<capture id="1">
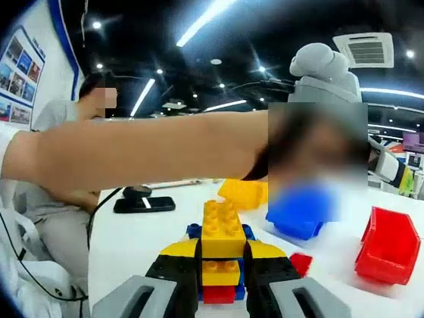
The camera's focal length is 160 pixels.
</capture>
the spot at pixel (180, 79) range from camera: 3.9 m
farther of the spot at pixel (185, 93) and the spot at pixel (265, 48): the spot at pixel (185, 93)
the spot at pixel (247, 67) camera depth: 3.0 m
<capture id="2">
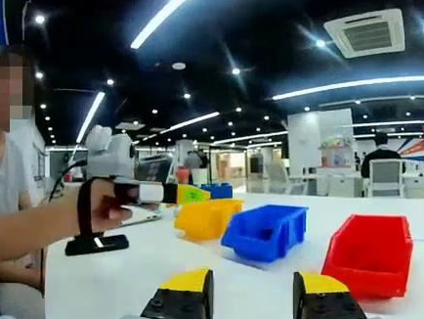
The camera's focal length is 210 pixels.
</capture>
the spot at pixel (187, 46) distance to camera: 2.8 m
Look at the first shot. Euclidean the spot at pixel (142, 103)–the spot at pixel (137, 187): 5.5 m
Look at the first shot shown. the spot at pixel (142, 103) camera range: 5.1 m
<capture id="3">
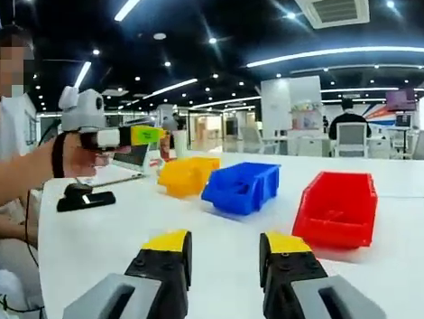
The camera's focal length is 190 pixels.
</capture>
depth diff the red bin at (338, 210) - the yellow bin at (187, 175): -0.2 m
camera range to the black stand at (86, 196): 0.4 m
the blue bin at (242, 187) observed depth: 0.5 m
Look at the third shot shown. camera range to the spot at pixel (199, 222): 0.3 m
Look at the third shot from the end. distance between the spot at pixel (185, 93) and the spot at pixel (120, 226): 5.0 m
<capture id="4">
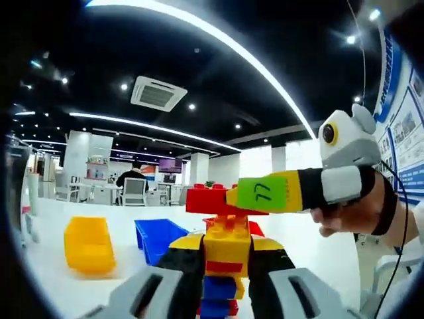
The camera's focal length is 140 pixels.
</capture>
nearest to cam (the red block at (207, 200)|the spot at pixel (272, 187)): the spot at pixel (272, 187)
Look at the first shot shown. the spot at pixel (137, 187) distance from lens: 0.5 m
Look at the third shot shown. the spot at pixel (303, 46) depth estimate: 3.0 m
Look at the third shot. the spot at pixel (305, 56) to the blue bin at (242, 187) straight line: 4.4 m
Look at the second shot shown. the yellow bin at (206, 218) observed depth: 0.5 m
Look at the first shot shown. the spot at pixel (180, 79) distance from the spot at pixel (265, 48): 2.4 m
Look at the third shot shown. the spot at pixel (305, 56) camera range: 3.5 m
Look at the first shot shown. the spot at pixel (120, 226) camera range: 0.3 m
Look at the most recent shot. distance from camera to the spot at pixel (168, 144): 5.5 m
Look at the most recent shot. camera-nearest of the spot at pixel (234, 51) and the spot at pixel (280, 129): the spot at pixel (234, 51)
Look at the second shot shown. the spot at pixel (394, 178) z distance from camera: 1.8 m
